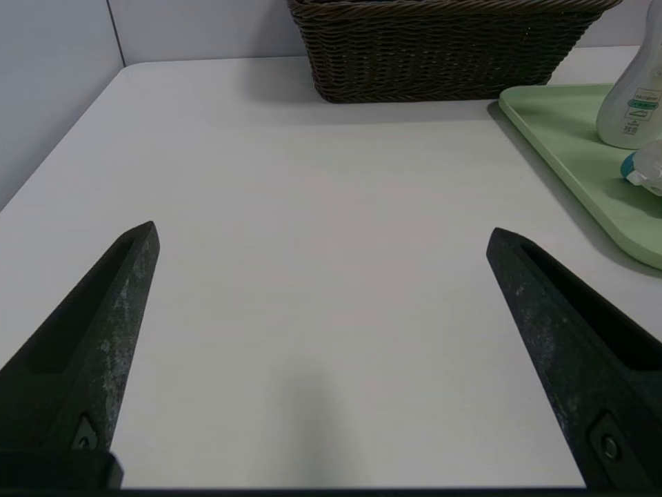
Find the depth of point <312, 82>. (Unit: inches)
20
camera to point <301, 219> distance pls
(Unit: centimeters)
32
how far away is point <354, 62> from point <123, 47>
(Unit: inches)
13
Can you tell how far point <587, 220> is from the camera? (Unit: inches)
13
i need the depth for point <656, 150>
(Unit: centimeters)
32
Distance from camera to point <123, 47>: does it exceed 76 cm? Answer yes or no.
No
